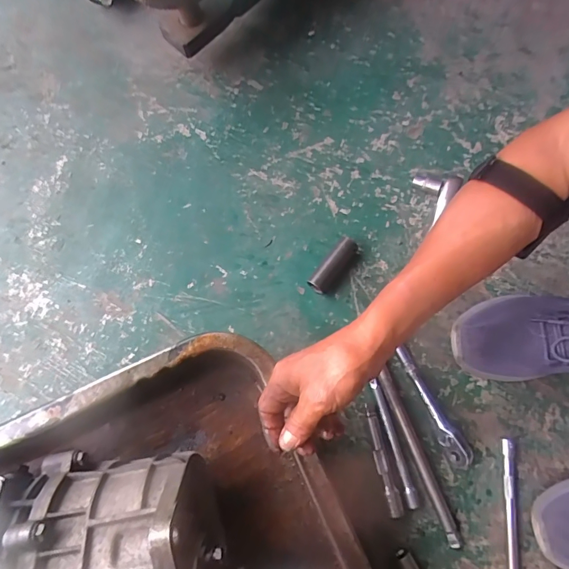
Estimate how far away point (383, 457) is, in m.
0.470
